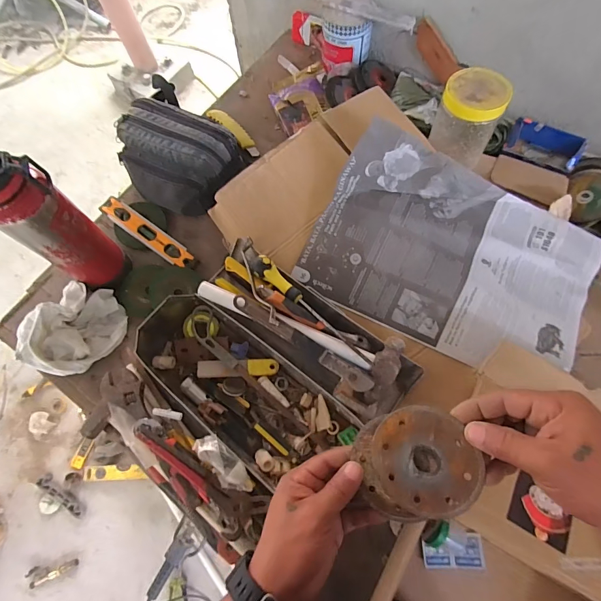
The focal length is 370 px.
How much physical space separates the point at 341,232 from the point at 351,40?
1.534 feet

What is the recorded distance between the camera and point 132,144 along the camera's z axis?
66.6cm

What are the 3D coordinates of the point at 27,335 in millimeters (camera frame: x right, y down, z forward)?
(-441, 56, 589)

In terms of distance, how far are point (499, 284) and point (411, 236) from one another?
16.3 cm

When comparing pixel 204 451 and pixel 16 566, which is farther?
pixel 16 566

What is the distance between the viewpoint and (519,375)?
54.9 cm

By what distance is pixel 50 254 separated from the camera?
53.3 cm

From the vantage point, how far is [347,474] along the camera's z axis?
33.4 cm

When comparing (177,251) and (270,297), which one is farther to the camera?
(177,251)

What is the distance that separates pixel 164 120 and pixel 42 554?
5.163ft

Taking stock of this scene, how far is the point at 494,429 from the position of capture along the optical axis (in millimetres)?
287

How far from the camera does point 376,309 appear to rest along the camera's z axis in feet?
1.993

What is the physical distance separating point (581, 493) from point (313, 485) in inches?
7.97

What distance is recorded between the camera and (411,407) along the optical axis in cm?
32.8

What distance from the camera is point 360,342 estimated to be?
1.822ft

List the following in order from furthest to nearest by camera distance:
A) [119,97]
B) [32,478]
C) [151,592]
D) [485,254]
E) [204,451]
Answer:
[119,97]
[32,478]
[151,592]
[485,254]
[204,451]

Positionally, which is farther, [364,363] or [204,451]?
[364,363]

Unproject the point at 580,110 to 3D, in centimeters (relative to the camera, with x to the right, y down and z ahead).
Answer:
(54.8, -37.3, 71.5)

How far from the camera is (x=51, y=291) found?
2.303 feet

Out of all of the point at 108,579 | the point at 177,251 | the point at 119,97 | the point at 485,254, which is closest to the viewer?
the point at 485,254

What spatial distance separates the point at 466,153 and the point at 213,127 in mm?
461

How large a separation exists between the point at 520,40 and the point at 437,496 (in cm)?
82.1

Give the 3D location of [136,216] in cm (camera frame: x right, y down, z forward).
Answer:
(-32.0, -16.4, 71.2)
